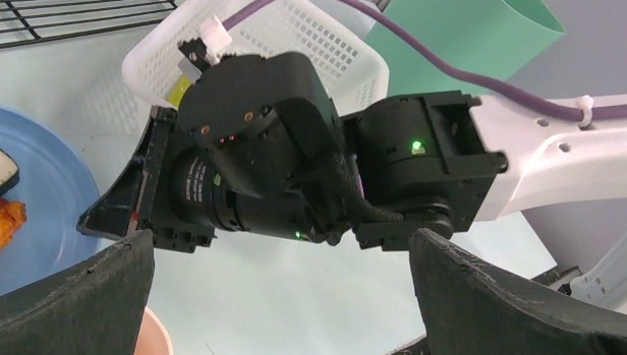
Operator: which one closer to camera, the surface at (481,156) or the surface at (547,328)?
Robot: The surface at (547,328) is nearer.
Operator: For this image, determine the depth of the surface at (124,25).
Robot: The depth is 54.8 centimetres.
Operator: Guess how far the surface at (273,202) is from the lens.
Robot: Somewhere near 25.4 centimetres.
